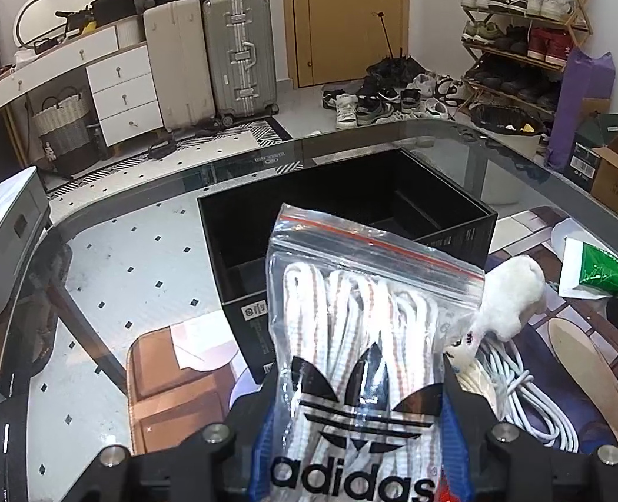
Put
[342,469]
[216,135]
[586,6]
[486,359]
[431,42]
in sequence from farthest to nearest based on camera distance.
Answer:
[431,42]
[216,135]
[586,6]
[486,359]
[342,469]

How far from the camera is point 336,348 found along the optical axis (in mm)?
98

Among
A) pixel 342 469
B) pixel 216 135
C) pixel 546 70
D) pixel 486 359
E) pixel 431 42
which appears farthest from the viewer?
pixel 431 42

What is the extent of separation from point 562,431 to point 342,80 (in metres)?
2.589

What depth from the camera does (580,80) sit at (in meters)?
0.992

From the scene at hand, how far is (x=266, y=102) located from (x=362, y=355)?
1956 millimetres

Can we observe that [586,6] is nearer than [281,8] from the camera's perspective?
Yes

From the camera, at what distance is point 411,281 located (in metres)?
0.119

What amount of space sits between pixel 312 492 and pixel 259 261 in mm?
231

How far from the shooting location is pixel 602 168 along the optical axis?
99.5 cm

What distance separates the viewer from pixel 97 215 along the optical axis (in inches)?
17.53

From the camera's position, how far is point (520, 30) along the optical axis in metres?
1.271

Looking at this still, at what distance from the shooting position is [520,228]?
307 millimetres

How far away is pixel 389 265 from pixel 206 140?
1781mm

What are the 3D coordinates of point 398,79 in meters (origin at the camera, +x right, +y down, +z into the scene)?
(0.534, -1.107, 2.075)

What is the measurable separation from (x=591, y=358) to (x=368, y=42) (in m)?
2.571

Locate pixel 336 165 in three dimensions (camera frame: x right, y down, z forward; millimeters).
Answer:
(21, -67, 277)

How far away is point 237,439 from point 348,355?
0.038m

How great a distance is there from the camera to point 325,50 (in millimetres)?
2204

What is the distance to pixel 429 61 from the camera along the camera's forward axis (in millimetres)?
2175

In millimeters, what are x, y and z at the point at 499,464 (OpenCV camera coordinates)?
(40, 47, 61)

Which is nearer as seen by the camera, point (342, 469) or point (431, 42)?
point (342, 469)

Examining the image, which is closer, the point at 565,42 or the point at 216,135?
the point at 565,42
